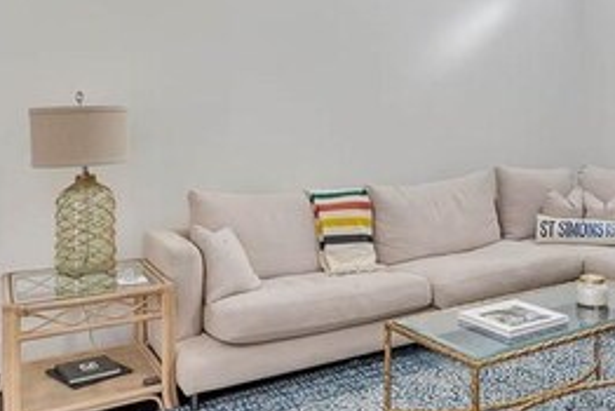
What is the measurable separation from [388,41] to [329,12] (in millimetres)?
450

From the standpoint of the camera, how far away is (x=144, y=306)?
337 cm

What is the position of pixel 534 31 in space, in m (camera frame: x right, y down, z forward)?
(1.73, -1.33, 4.97)

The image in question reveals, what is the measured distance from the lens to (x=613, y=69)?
4.85 meters

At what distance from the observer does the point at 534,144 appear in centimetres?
507

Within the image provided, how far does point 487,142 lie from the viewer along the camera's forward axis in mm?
4892

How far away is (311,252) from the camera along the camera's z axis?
3.84 metres

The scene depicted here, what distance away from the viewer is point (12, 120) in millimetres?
3713

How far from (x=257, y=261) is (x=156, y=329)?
567 millimetres

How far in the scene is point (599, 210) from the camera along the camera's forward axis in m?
4.16

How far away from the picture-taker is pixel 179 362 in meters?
3.12

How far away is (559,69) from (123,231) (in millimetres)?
3349

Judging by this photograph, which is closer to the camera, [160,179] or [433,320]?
[433,320]

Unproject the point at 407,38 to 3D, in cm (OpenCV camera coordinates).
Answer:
(68, -112, 455)

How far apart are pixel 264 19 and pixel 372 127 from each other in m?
0.95

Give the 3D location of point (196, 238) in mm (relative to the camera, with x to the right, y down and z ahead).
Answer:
(-488, 149, 3465)

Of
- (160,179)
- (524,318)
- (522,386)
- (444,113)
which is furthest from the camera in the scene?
(444,113)

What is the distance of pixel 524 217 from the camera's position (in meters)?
4.45

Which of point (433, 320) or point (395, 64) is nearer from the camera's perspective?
point (433, 320)

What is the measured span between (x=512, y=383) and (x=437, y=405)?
425 mm

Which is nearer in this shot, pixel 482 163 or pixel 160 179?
pixel 160 179

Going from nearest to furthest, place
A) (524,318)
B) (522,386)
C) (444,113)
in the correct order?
(524,318) < (522,386) < (444,113)

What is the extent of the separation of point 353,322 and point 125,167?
149 cm
